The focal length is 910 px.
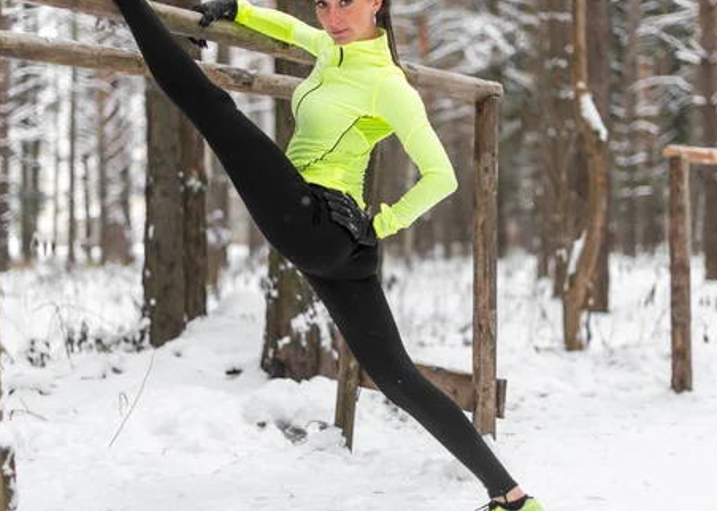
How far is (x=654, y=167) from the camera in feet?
71.9

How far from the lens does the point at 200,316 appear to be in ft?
22.5

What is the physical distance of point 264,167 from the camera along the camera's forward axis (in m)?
2.87

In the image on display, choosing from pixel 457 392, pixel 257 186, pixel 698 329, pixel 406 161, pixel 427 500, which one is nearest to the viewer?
pixel 257 186

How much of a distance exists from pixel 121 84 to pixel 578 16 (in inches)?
613

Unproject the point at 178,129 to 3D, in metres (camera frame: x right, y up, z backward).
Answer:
(-1.35, 0.94, -6.78)

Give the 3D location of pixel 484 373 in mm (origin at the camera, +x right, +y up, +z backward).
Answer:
(624, -585, -4553)

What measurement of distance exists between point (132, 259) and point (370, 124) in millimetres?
16791

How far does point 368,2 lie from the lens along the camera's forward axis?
309 centimetres

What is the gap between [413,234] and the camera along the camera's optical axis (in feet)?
75.0

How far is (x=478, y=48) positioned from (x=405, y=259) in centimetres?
443

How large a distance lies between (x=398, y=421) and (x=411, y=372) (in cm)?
217

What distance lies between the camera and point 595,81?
9958 mm

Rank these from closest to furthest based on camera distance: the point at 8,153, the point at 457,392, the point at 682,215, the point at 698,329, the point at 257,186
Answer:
the point at 257,186 → the point at 457,392 → the point at 682,215 → the point at 698,329 → the point at 8,153

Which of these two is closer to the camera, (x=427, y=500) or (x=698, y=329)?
(x=427, y=500)

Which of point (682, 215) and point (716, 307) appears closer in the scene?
point (682, 215)

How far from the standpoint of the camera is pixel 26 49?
316cm

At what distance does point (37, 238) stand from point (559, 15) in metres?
6.15

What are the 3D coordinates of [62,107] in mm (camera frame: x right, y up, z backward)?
(-8702, 4361, -26542)

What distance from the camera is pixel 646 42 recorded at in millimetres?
19550

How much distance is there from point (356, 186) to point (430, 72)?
4.06ft

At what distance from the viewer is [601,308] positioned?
34.3 feet
